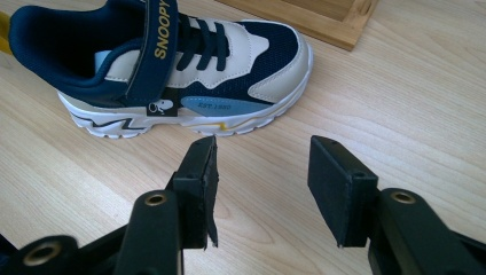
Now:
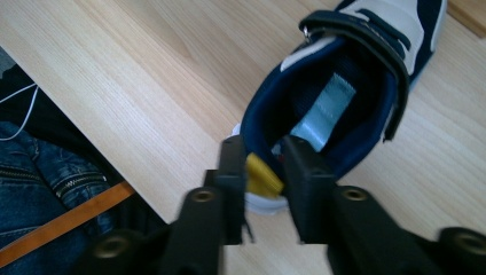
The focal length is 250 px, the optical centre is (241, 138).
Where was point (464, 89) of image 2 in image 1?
[351, 96]
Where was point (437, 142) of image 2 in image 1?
hidden
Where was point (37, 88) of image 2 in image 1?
out of view
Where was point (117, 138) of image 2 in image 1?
[30, 221]
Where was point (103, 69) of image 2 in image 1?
[18, 156]
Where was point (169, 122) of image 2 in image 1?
[82, 192]
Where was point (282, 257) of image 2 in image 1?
out of view
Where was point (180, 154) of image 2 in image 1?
[94, 223]
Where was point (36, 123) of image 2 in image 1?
out of view
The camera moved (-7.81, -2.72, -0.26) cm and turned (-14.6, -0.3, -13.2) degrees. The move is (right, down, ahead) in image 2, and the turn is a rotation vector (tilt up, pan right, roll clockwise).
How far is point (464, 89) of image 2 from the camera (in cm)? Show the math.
In image 1: (351, 96)
Lens distortion: small
With the camera's turn undone = (351, 96) rotated by (14.6, 0.3, 13.2) degrees = (375, 56)
Parallax in x = 375 - 464 = -89 px
Pixels from centre = 375 - 241 = 134 px
Depth = (focal length * move right - pixels from centre * move ahead) / parallax = (250 * (-7.81) - 134 * (-0.26)) / (-89) = (-1952.5 - (-34.84)) / (-89) = -1917.66 / (-89) = 21.5 cm
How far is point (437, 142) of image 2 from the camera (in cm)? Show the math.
In image 1: hidden, so can't triangulate
Depth ≈ 20.8 cm
